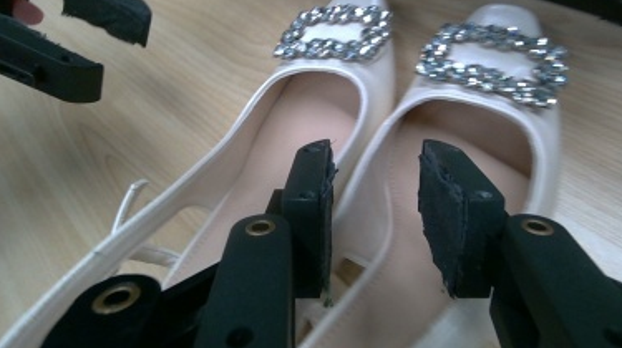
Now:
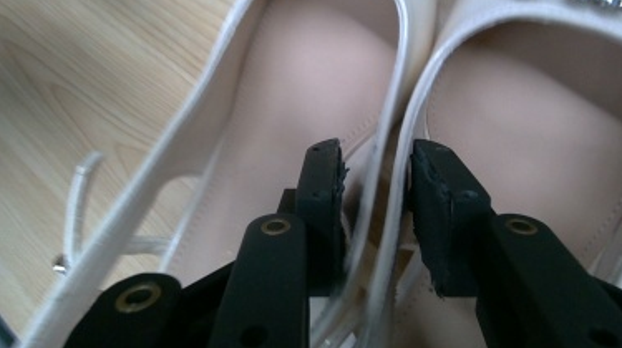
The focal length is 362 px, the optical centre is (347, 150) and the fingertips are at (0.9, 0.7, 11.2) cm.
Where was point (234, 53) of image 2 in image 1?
[251, 125]
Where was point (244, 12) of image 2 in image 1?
[261, 95]
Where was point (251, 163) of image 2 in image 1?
[252, 202]
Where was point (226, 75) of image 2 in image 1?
[242, 140]
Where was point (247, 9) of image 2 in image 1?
[264, 93]
